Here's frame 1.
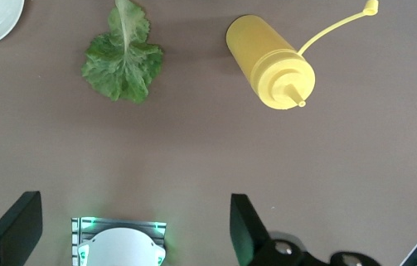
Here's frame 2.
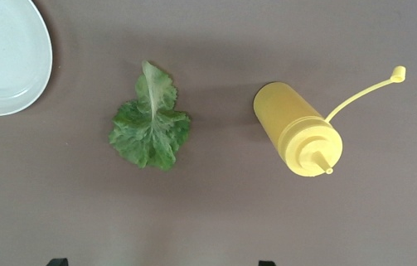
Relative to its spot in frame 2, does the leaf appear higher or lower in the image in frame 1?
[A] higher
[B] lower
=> A
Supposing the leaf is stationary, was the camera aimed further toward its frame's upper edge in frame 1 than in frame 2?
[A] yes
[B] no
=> B
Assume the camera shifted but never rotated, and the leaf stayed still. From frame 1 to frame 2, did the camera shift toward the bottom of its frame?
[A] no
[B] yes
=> A
